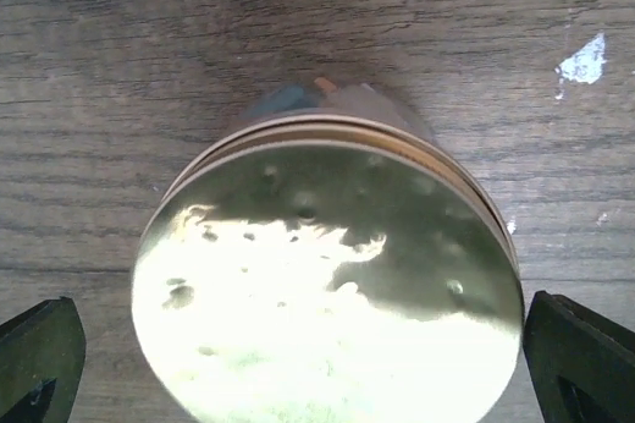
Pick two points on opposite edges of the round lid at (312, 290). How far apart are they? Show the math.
True span ≈ 7.9 cm
Opposite edges: (133, 290), (520, 290)
Span in pixels = 520 - 133 = 387 px
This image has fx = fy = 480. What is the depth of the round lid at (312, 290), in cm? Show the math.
Distance = focal length · true span / span in pixels = 480 · 7.9 / 387 = 9.8 cm
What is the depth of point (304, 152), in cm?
8.9
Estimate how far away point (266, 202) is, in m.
0.092
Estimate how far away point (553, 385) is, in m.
0.085
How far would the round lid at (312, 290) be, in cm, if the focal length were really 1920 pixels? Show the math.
Distance = focal length · true span / span in pixels = 1920 · 7.9 / 387 = 39.2 cm
